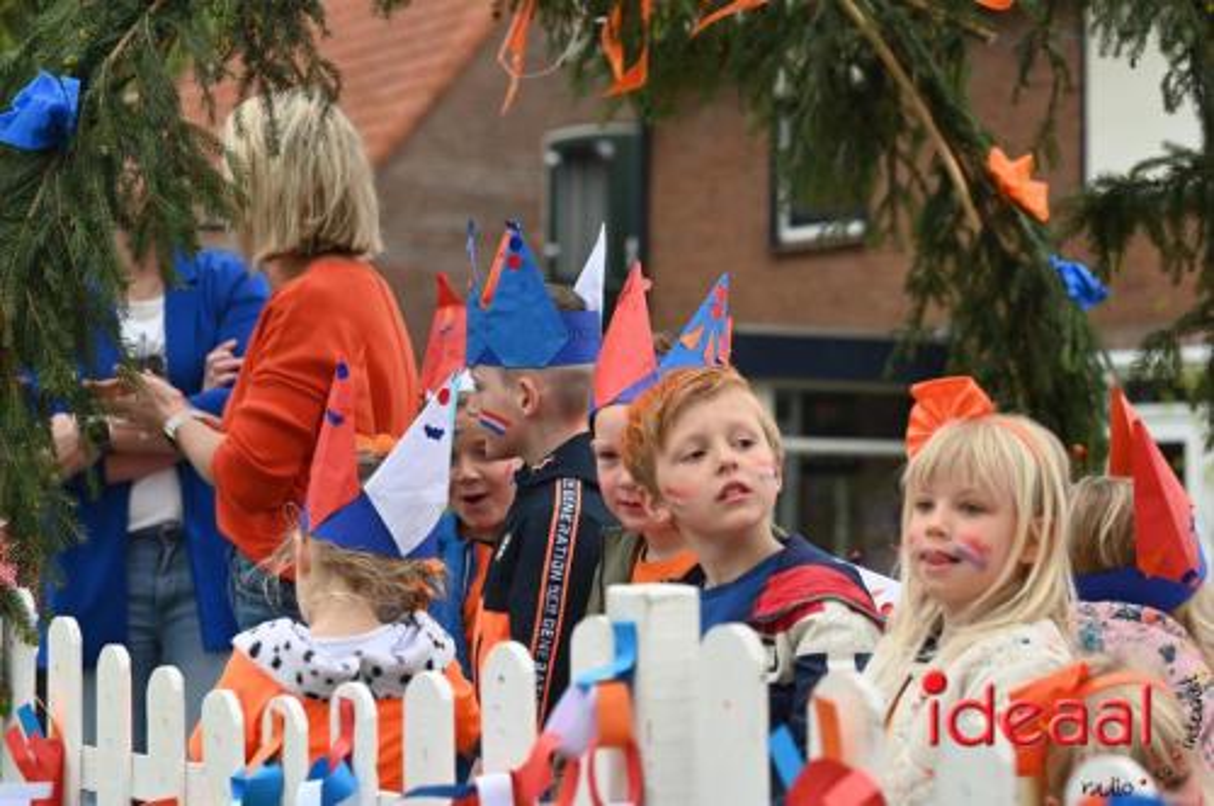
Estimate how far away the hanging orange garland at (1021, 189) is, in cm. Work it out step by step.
Edge pixels: (998, 146), (1043, 223)
Actual span ~ 24.8 cm
Apparent span = sqrt((1043 - 998)**2 + (223 - 146)**2) = 89 px
Focal length ~ 3620 px
Depth = focal length * actual span / apparent span = 3620 * 24.8 / 89 = 1008.7 cm
